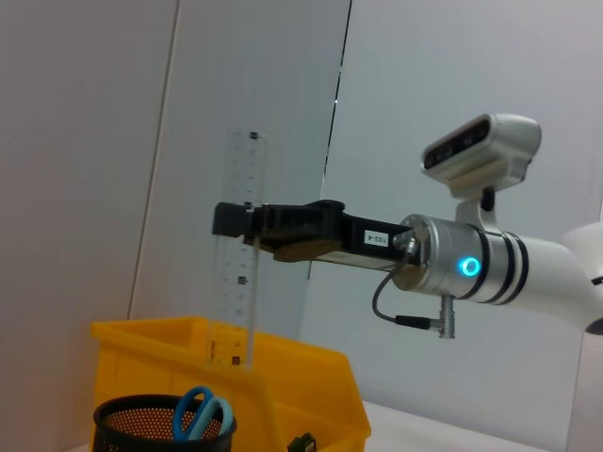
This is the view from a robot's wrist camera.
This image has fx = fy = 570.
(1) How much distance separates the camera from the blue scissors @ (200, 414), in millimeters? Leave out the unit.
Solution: 355
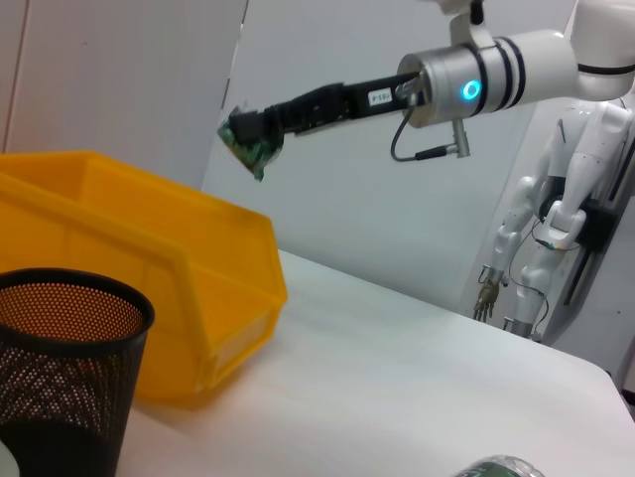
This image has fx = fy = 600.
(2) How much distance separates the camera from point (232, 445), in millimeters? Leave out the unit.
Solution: 401
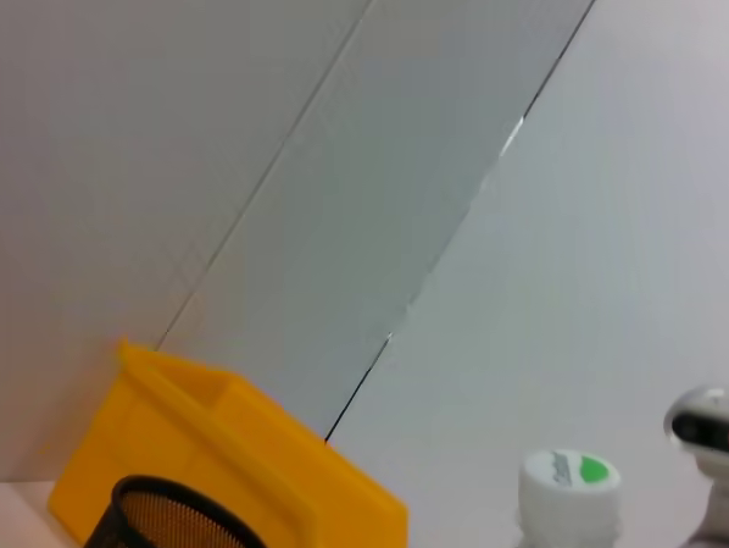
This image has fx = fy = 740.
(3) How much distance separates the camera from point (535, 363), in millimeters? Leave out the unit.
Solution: 849
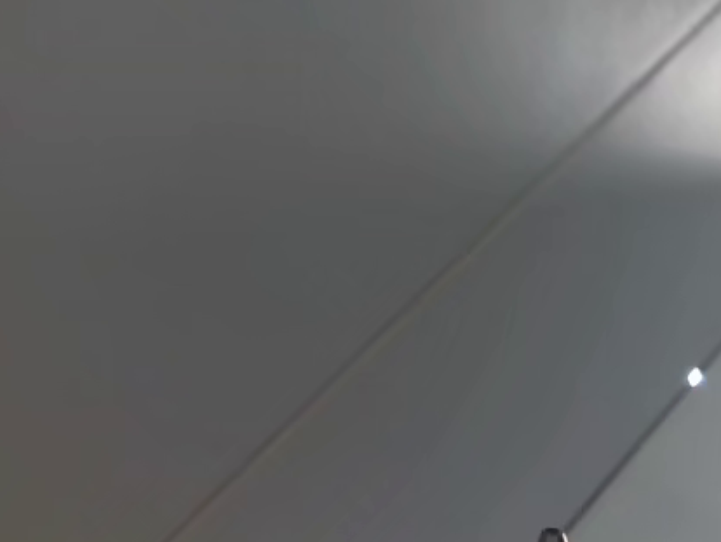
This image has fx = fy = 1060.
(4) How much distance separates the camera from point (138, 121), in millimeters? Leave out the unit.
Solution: 412
